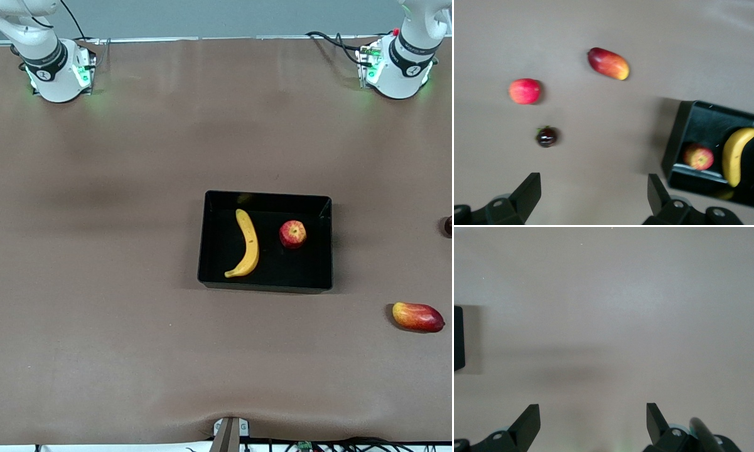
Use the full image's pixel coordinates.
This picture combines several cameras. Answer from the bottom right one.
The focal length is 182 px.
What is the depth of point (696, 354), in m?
0.645
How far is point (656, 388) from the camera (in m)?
0.664
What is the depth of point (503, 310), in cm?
64.7
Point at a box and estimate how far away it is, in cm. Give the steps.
Position in the image: (457, 340)
Edges: (459, 306), (459, 369)
Apparent size = 369 − 306 = 63 px
Actual size ≈ 22.4 cm
Distance = focal length × actual size ÷ apparent size = 182 × 22.4 ÷ 63 = 64.7 cm
